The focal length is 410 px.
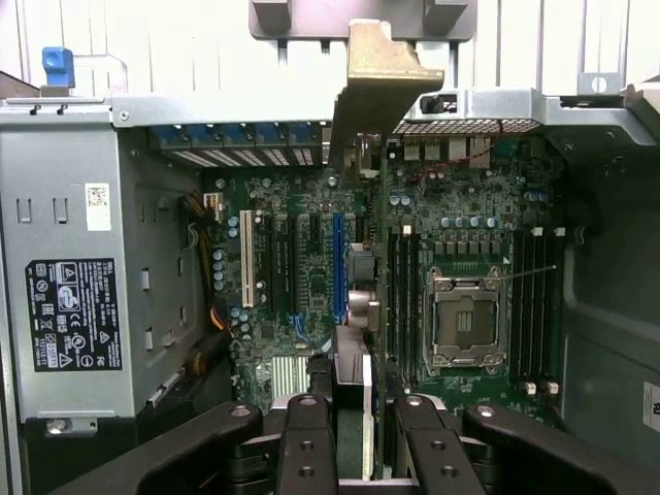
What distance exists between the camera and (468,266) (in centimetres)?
37.0

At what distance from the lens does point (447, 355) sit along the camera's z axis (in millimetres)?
374

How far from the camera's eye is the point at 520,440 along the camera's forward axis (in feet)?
0.30

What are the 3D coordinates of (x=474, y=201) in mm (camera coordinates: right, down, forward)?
(132, -46, 367)

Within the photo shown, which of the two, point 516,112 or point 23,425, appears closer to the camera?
point 516,112

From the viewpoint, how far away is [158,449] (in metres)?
0.08

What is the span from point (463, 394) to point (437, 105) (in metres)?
0.28

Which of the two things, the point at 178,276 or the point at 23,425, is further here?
the point at 178,276

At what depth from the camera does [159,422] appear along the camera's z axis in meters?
0.25

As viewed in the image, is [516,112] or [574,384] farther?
[574,384]

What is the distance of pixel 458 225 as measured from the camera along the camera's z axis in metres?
0.36

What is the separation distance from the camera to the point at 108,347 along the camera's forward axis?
22.8 centimetres

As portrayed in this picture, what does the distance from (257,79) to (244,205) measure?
119 millimetres

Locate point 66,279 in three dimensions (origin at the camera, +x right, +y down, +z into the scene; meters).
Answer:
(-0.146, 0.015, 0.224)

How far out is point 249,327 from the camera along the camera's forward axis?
0.37 m

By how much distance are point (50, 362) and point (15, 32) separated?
32.8 centimetres

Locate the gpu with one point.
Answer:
(376,77)

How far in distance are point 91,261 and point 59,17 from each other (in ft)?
0.96
